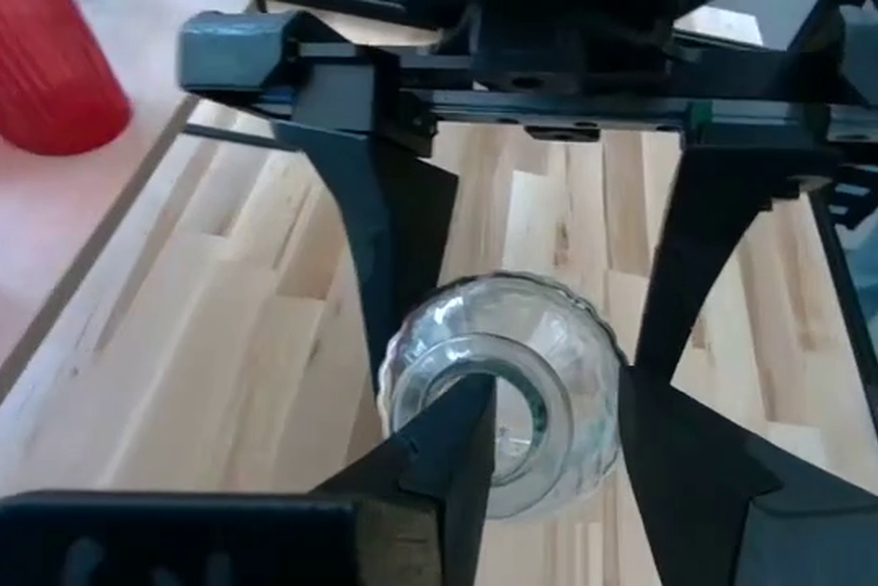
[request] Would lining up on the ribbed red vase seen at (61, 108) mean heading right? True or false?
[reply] False.
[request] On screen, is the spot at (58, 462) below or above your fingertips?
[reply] The spot at (58, 462) appears below the fingertips in the picture.
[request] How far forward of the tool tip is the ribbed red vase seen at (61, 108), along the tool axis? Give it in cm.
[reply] 17 centimeters or so.
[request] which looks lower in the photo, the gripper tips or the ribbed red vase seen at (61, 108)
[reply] The gripper tips are lower in the photo.
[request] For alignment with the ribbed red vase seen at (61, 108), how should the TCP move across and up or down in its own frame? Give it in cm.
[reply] The gripper should go 23 centimeters to the left and 6 centimeters up.
